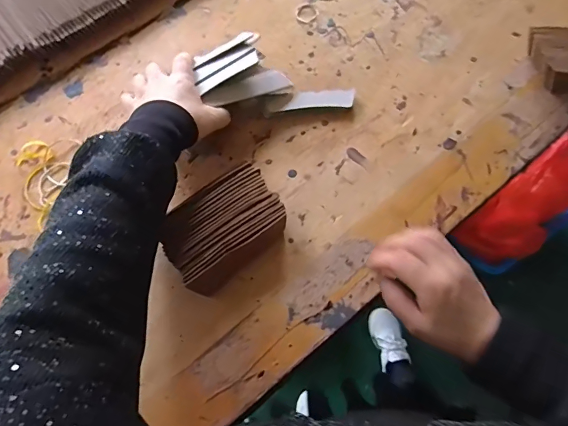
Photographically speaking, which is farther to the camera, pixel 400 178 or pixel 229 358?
pixel 400 178

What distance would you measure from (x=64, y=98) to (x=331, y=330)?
42.7 centimetres

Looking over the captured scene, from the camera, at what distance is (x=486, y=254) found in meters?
1.10

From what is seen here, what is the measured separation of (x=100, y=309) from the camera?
290 millimetres

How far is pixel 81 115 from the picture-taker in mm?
523

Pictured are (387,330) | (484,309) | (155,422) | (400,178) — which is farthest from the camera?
(387,330)

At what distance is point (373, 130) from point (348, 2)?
0.666ft

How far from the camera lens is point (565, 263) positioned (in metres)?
1.20

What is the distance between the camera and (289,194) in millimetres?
470

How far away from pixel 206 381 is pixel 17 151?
1.139ft

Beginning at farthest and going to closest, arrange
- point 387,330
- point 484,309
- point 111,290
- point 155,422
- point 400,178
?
point 387,330
point 400,178
point 155,422
point 484,309
point 111,290

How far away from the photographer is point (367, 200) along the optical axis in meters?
0.46

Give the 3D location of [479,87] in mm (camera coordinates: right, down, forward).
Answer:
(246, -159, 502)

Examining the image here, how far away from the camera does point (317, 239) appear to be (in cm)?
44.8

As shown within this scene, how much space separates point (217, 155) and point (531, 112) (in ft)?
1.26

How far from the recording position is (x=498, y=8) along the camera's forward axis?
54.0 centimetres

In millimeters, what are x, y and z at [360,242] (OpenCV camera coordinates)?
(83, 32, 442)

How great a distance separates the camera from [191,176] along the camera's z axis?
48.4cm

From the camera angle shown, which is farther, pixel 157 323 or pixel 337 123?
pixel 337 123

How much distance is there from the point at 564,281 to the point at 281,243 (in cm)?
117.8

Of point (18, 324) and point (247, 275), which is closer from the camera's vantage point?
point (18, 324)

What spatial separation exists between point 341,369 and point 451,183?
2.835ft

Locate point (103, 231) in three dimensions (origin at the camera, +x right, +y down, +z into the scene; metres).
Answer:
(-0.132, 0.014, 0.312)
